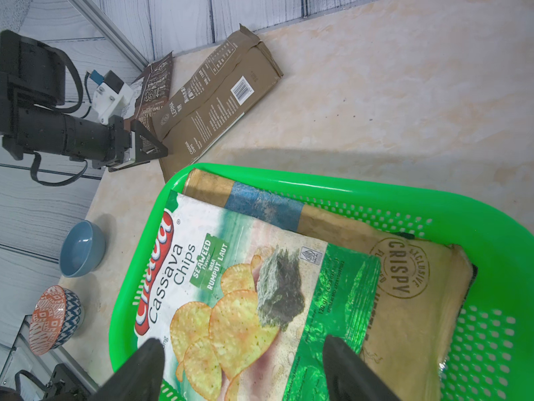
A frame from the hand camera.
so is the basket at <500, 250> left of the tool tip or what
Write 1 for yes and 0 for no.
0
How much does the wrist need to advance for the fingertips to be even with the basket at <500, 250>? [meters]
0.065
